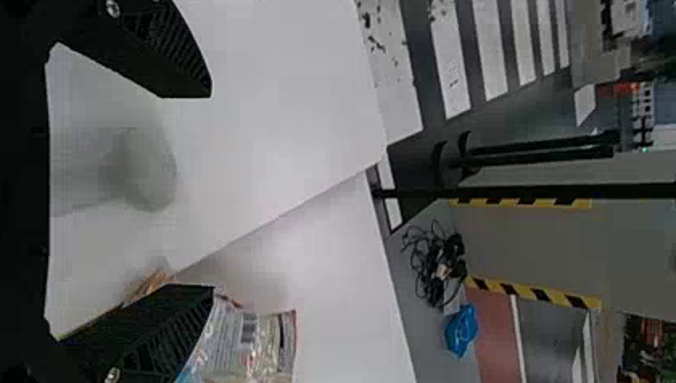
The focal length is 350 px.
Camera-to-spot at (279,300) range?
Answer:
about 474mm
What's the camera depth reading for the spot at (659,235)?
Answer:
about 1641mm
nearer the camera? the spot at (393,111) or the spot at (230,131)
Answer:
the spot at (230,131)
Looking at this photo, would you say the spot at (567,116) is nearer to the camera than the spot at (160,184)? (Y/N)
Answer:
N
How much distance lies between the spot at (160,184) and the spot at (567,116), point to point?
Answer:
about 5877mm
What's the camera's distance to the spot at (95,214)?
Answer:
about 289mm
